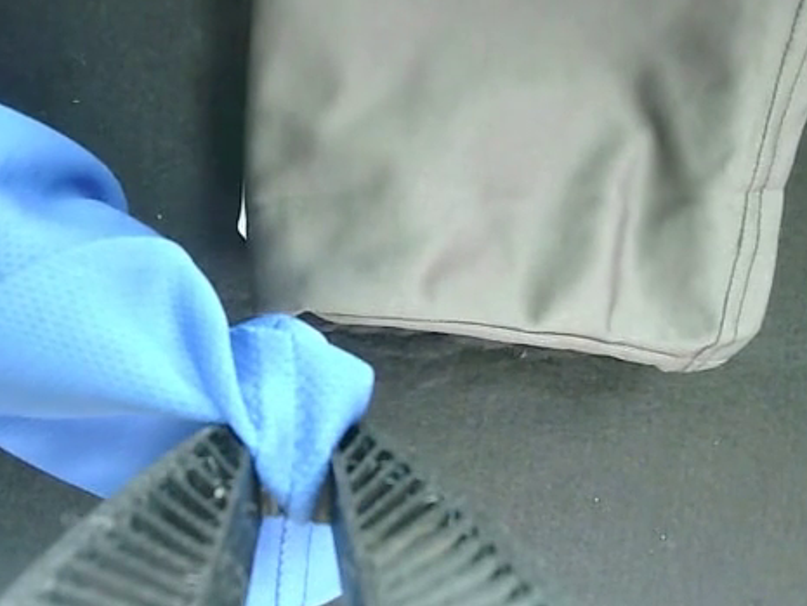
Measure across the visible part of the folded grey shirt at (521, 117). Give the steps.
Physical size ≈ 18.8 cm
Edge pixels: (250, 104), (801, 131)
Apparent size = √((801 − 250)² + (131 − 104)²) = 552 px
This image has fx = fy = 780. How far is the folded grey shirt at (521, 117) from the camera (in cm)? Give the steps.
Depth = focal length × physical size ÷ apparent size = 780 × 18.8 ÷ 552 = 26.6 cm
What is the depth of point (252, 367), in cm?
12.8
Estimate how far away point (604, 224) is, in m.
0.268
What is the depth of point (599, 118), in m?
0.272
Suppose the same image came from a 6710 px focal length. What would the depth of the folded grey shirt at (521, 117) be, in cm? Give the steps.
Depth = focal length × physical size ÷ apparent size = 6710 × 18.8 ÷ 552 = 228.5 cm
